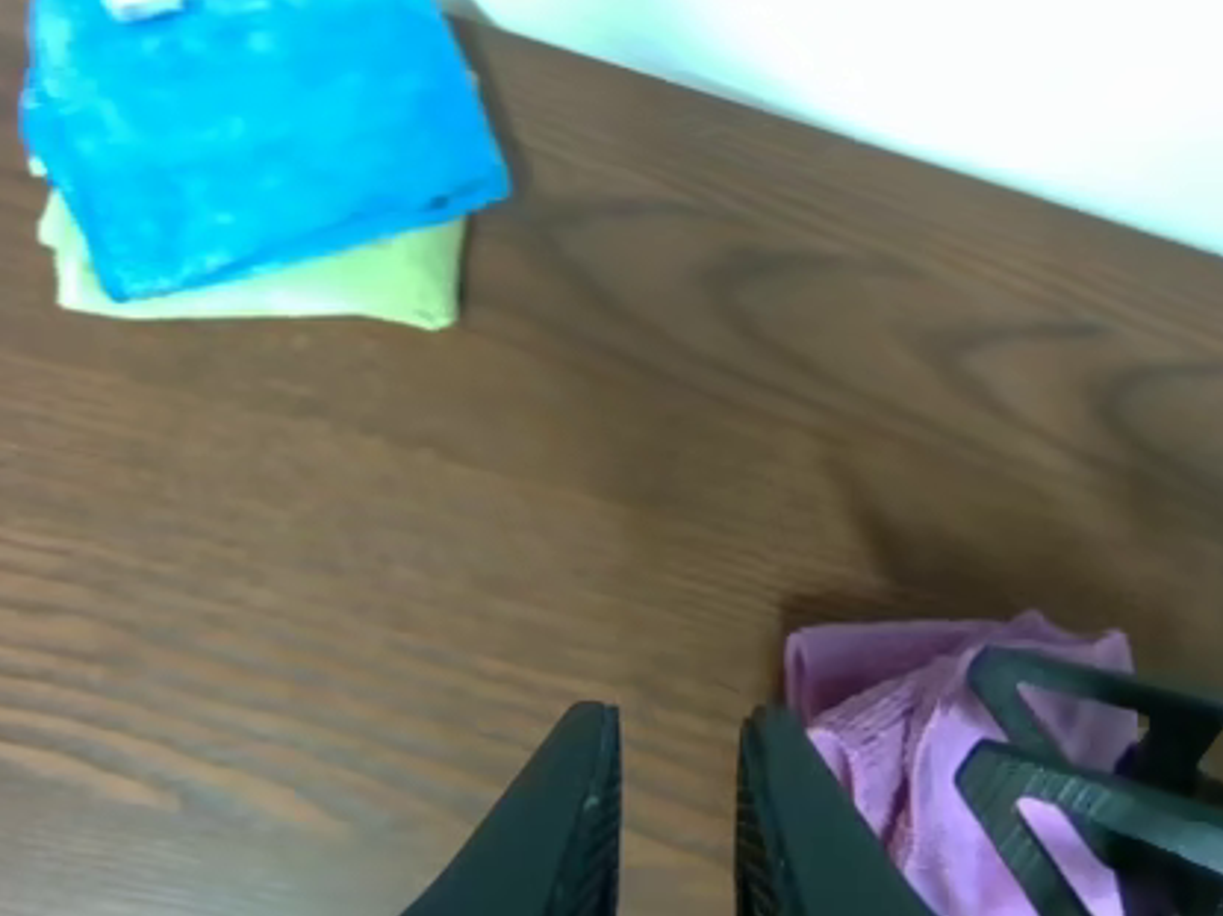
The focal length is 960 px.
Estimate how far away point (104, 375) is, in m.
0.363
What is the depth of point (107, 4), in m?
0.343
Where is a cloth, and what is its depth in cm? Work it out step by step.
Location: (257, 125)
Endpoints: (31, 154), (457, 47)
Span in the image = √((457 − 31)² + (154 − 47)²) = 439 px
Real span ≈ 15.5 cm
Depth = focal length × real span / span in the image = 960 × 15.5 / 439 = 33.9 cm
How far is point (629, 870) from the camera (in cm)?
35.2
